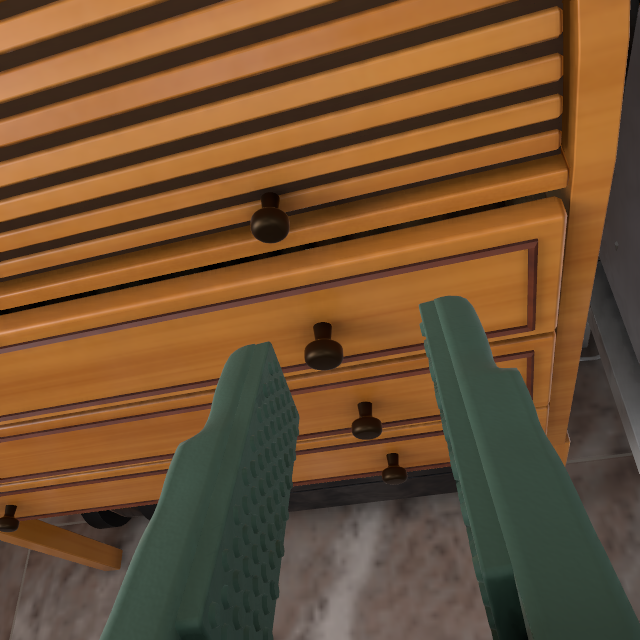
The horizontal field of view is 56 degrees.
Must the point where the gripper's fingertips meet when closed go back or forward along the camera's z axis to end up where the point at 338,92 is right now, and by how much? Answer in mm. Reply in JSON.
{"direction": "forward", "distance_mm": 97}

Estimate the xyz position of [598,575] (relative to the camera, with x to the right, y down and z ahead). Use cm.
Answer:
(2.8, 2.6, 6.0)

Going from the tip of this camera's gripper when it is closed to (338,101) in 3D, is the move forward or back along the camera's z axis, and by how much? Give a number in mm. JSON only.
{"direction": "forward", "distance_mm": 102}

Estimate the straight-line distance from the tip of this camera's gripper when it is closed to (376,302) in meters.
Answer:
0.183

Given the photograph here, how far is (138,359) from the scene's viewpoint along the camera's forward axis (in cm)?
37.0

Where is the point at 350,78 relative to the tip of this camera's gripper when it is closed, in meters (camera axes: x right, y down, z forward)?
(0.004, -0.101, 0.093)

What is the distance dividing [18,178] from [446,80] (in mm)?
196

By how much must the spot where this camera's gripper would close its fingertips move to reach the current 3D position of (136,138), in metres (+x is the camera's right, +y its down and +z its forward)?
(-0.089, -0.083, 0.114)

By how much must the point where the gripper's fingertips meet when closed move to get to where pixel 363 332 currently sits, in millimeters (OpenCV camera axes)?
(17, 3, 207)

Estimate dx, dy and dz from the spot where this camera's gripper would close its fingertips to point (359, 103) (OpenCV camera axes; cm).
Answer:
(0.8, -9.4, 10.2)

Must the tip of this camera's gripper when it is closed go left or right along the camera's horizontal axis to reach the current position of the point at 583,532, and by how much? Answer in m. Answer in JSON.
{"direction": "right", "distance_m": 0.020}

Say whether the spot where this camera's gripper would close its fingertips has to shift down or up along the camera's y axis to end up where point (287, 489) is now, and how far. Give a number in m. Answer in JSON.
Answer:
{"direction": "down", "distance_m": 0.029}

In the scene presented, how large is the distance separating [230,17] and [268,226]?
0.085 metres

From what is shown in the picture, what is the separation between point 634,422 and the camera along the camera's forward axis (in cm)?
65.4

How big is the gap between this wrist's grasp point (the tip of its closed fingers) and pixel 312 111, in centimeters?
14.0

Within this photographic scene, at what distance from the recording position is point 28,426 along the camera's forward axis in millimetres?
450

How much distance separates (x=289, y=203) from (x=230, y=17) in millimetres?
85

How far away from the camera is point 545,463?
0.075 metres

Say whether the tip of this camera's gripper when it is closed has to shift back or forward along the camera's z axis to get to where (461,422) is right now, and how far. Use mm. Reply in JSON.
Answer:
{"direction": "back", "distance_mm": 58}

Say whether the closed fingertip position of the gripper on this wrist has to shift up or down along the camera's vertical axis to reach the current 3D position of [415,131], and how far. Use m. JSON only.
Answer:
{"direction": "up", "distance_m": 0.085}
